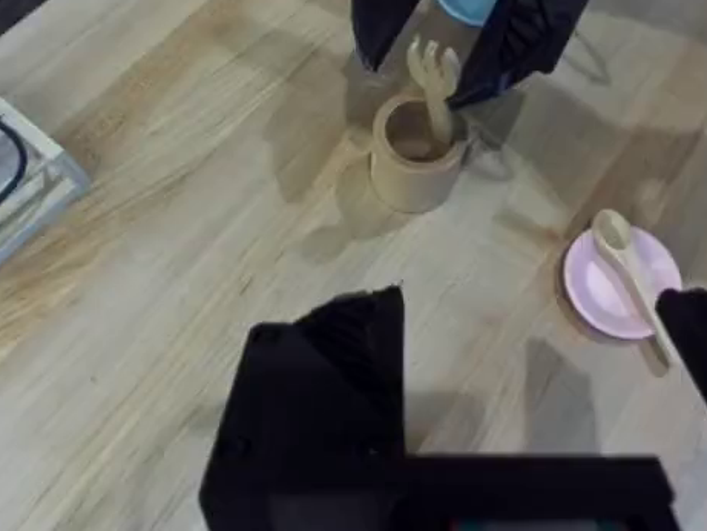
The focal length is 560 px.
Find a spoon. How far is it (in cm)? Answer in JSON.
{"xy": [612, 229], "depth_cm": 37.4}
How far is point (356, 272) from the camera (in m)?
0.366
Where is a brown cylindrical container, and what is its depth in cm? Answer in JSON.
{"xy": [411, 187], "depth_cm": 35.0}
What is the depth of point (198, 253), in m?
0.360
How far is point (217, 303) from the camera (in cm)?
35.0
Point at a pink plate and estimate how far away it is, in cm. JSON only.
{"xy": [595, 290], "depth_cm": 37.2}
